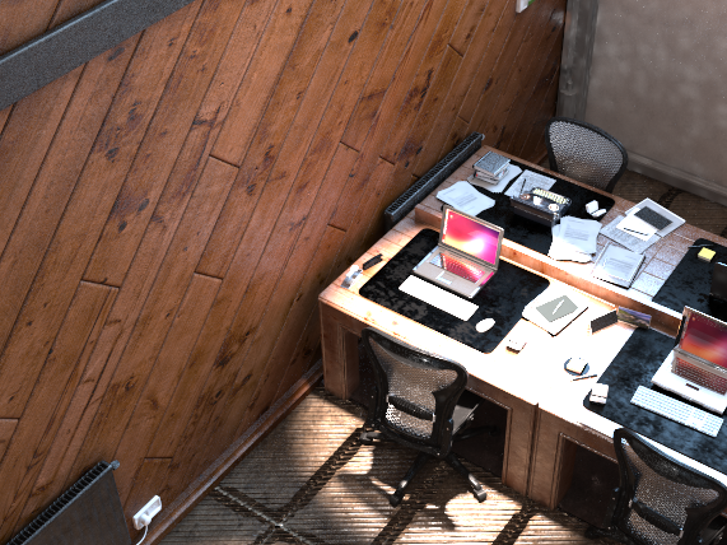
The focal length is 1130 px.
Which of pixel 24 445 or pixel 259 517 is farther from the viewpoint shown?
pixel 259 517

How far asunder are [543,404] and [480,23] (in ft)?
8.08

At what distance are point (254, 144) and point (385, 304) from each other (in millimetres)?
1245

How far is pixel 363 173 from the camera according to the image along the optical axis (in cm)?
627

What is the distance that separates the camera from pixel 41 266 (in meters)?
4.50

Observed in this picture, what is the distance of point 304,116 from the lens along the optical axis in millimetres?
5577

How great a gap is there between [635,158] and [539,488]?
3119 mm

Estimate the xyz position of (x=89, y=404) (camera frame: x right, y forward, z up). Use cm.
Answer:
(-119, 508, -58)

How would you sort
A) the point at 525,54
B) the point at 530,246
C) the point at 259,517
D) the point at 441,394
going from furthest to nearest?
1. the point at 525,54
2. the point at 530,246
3. the point at 259,517
4. the point at 441,394

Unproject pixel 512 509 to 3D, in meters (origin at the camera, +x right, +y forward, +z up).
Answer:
(0.79, 5.96, -1.26)

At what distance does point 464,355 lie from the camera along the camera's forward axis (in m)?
5.78

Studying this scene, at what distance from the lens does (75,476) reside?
205 inches

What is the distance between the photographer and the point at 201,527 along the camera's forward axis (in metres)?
5.96

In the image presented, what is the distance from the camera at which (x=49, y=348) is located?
4720mm

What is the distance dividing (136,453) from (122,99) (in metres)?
1.86

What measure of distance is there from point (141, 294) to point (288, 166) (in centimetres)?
103

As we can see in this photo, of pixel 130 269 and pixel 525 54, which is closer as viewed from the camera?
pixel 130 269

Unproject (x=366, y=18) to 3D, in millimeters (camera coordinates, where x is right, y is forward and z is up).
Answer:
(14, 5689, 1282)

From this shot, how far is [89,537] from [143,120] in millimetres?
1989

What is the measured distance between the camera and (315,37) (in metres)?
5.38

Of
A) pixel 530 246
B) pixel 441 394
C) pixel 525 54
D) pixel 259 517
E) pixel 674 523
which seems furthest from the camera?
pixel 525 54

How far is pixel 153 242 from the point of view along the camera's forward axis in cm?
500

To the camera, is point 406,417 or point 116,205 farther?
point 406,417
